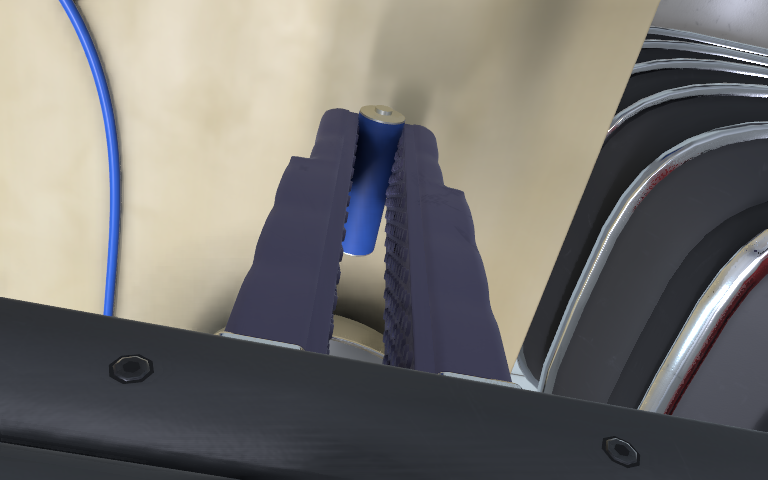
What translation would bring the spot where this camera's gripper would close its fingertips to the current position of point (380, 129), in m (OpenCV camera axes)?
(0.002, -0.004, -0.017)

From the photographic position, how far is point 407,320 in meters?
0.115

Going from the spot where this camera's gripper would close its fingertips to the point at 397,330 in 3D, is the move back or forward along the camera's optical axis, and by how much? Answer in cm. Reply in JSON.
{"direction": "back", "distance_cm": 8.4}

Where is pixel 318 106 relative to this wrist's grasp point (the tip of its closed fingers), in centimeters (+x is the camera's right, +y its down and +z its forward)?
(-2.3, -2.6, 5.1)

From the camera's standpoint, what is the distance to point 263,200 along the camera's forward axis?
279mm

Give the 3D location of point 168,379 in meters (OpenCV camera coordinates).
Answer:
(-0.024, 0.016, 0.071)

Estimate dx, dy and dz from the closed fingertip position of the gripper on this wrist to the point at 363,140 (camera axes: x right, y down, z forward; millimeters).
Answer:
(-3, -2, -13)

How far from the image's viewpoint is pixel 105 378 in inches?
2.71

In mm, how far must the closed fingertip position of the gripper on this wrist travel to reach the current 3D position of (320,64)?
63

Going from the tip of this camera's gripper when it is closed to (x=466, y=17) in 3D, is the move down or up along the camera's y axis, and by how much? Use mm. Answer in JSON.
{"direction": "up", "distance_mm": 56}

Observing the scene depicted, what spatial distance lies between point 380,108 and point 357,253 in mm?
49

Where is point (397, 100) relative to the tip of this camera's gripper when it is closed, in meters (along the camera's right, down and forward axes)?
(0.009, -0.028, 0.050)

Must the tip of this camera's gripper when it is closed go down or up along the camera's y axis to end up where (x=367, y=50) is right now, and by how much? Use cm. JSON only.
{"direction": "up", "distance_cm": 4.5}

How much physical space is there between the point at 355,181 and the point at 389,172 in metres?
0.011

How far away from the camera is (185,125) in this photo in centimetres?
26.3

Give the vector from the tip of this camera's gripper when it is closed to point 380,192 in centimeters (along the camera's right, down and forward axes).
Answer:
(0.2, 1.4, -0.5)

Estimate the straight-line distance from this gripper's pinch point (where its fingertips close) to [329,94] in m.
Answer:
0.060

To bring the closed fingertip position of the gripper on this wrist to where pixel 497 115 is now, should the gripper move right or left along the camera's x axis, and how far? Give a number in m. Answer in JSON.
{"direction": "right", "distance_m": 0.050}

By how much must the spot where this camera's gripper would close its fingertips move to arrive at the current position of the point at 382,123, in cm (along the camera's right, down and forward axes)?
(0.3, -0.6, -1.8)
